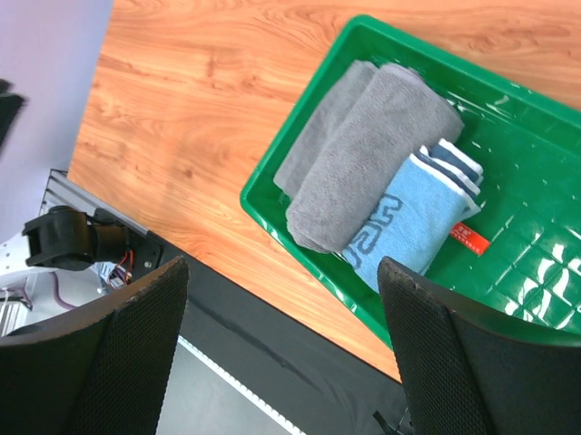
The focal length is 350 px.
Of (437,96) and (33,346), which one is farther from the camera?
(437,96)

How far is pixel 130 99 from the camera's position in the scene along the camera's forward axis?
2.106 ft

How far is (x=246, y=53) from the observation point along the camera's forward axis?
0.51 m

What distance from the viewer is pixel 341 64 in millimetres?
381

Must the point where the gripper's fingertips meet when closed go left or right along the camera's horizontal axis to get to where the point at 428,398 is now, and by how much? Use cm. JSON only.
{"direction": "right", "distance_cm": 4.1}

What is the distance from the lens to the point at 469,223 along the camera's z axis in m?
0.35

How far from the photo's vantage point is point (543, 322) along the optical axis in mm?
309

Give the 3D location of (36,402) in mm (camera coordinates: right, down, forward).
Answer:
(-43, 33, 60)

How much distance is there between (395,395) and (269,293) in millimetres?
190

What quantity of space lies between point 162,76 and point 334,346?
0.51 m

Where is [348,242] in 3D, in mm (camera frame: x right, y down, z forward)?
(61, 26, 351)

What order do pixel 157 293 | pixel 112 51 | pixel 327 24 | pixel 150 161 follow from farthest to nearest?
pixel 112 51, pixel 150 161, pixel 327 24, pixel 157 293

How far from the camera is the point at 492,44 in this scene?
1.134 feet

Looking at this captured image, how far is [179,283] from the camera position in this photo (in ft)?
0.44

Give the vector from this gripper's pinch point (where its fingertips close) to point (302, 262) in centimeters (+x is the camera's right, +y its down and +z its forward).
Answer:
(1.8, 2.9, 22.2)

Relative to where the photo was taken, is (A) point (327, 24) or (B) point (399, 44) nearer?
(B) point (399, 44)

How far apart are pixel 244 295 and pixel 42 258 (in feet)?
0.95

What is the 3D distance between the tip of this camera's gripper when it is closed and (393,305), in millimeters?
47

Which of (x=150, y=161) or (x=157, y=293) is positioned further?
(x=150, y=161)

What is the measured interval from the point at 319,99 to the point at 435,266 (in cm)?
21.9

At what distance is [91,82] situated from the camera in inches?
29.79

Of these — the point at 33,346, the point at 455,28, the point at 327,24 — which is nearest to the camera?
the point at 33,346

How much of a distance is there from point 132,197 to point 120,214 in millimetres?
46

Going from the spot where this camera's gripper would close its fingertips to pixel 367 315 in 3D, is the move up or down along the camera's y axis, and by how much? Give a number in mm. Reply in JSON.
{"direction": "down", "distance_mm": 74}

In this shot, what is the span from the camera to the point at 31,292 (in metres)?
0.78

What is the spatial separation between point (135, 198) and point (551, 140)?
0.59 metres

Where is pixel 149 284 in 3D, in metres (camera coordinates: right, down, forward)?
(-0.042, 0.021, 0.108)
